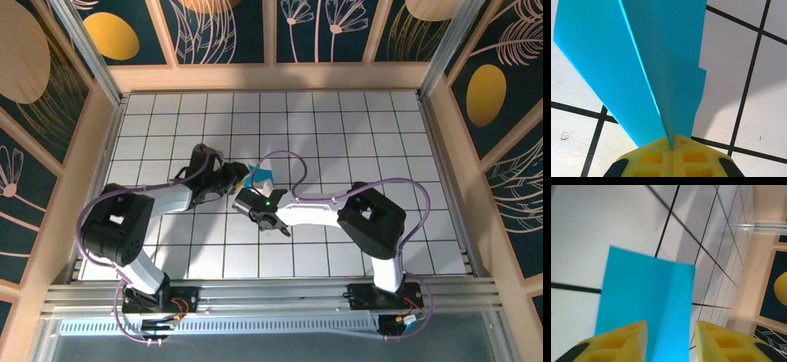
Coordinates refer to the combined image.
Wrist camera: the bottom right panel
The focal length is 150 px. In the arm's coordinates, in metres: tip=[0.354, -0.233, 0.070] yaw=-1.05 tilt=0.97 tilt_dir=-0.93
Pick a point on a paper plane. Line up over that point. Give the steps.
Paper plane: pixel (647, 295)
Spot straight below the gripper: (612, 299)
Gap right in the picture ≈ 0.040 m
Gap up in the picture ≈ -0.013 m (measured in the arm's xy plane; from this camera angle, the point appears above the landing spot)
Picture right, in the arm's axes = (cos(yaw), sin(yaw)) = (cos(-1.05), sin(-1.05)) = (0.498, -0.867)
Picture up, in the arm's axes = (-sin(yaw), cos(yaw)) = (0.867, 0.498)
Move = gap right * picture right + gap up * picture up = 0.040 * (0.498, -0.867) + (-0.013) * (0.867, 0.498) = (0.009, -0.041) m
Target = tip + move = (0.354, -0.233) + (0.009, -0.041) = (0.363, -0.274) m
Distance to move = sqrt(0.009^2 + (-0.041)^2) = 0.042 m
Lined up before moving (within 0.02 m)? 0.042 >= 0.02, so no
